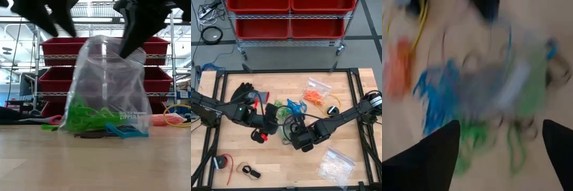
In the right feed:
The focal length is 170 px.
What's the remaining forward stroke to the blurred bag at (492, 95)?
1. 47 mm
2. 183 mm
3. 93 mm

2

